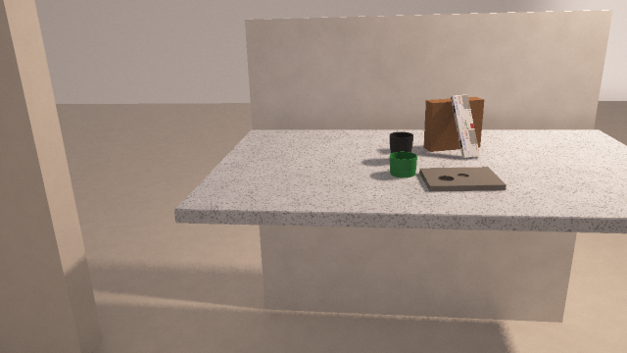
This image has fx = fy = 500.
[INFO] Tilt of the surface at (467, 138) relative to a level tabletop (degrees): 58°
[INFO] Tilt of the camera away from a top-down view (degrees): 71°
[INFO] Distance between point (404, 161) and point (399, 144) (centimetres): 10.3cm
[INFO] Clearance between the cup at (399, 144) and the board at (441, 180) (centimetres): 7.6cm
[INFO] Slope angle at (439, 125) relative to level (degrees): 90°
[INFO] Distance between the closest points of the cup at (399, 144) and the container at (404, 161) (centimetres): 4.2cm
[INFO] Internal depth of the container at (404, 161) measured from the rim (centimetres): 3.8cm
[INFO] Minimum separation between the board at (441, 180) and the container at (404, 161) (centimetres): 0.9cm
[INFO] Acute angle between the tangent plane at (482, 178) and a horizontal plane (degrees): 0°
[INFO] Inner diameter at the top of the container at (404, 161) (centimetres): 5.7cm
